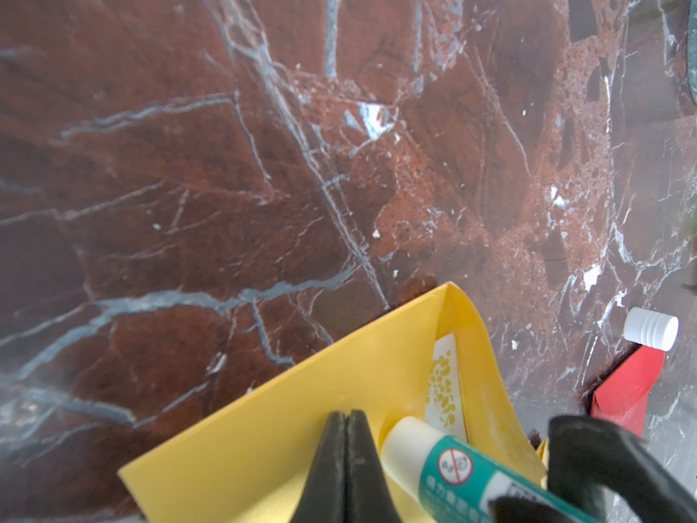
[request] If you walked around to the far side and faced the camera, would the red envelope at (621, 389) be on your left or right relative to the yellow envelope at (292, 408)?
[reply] left
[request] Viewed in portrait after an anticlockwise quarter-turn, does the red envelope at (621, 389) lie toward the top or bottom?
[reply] top
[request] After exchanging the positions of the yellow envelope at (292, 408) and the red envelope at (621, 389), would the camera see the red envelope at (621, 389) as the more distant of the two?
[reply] no
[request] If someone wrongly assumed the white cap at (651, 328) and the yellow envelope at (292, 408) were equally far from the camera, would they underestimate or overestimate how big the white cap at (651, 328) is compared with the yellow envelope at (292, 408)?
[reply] underestimate
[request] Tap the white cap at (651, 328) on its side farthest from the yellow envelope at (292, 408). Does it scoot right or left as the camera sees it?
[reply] left
